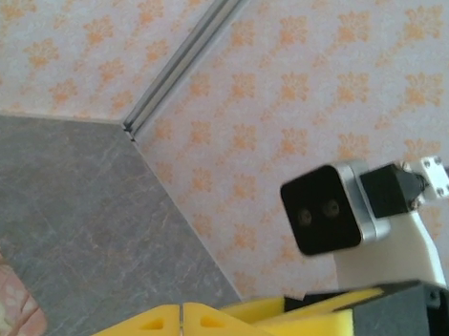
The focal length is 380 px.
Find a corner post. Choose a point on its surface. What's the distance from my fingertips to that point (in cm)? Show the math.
Where the fingertips would meet: at (180, 323), depth ≈ 9.4 cm
Corner post: at (189, 50), depth ≈ 72.3 cm
Forward = object depth - fingertip depth = 72.3 - 9.4 = 62.9 cm
Right of the fingertips ≈ 2.5 cm
Down from the fingertips ≈ -29.3 cm
Total distance = √(forward² + right² + down²) = √(62.9² + 2.5² + (-29.3)²) = 69.4 cm
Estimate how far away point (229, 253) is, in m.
0.733
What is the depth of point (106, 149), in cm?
67.9
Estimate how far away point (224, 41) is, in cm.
70.5
